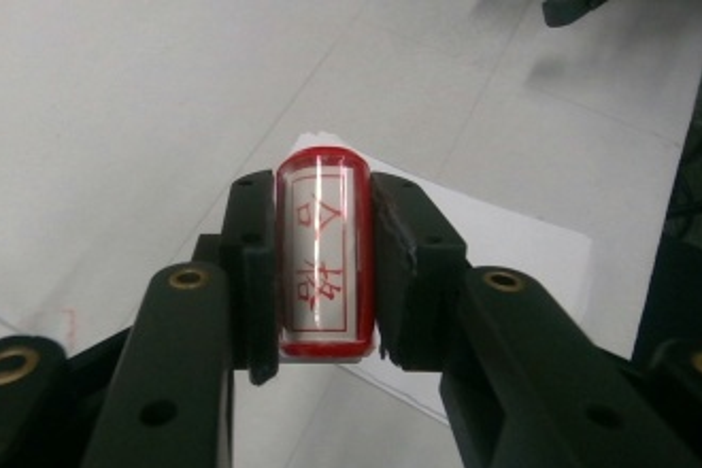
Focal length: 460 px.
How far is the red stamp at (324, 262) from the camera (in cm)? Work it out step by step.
Actual size ≈ 4.7 cm
Opposite edges: (324, 147), (324, 360)
Size in the image = 360 - 147 = 213 px
Distance from the camera = focal length * actual size / size in the image = 460 * 4.7 / 213 = 10.2 cm
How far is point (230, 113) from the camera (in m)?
0.258
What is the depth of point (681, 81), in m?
0.271
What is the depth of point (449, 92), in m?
0.266
